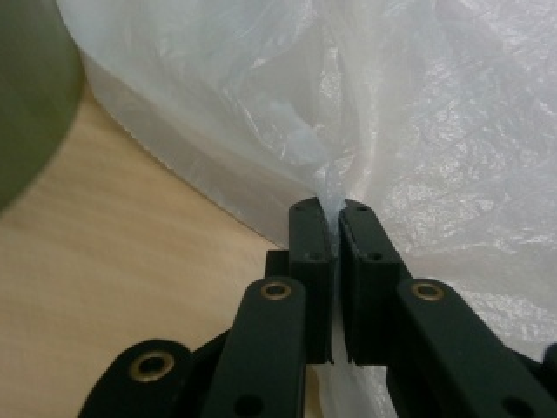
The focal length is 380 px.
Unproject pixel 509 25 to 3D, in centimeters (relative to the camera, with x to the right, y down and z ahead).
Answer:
(10.2, -8.2, 16.2)

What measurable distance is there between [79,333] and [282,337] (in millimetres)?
73

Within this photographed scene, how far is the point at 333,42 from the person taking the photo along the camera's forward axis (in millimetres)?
141

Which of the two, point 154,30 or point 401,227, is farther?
point 154,30

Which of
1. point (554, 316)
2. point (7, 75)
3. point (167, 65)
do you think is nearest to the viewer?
point (554, 316)

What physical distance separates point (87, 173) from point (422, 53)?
0.135 m

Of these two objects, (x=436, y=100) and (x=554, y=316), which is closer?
(x=554, y=316)

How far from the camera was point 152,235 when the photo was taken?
0.396ft

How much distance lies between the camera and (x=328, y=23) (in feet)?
0.473

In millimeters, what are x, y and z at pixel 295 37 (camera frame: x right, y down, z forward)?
(6, -64, 140)

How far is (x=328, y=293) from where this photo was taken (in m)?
0.075

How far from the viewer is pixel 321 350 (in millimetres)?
76

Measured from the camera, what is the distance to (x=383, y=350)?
7.6 centimetres

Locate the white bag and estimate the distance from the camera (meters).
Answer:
(483, 157), 0.118 meters

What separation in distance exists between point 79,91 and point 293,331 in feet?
0.425

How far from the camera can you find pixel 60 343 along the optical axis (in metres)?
0.105

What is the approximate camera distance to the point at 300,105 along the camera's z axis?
12.5 centimetres

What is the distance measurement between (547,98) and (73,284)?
17.6 cm
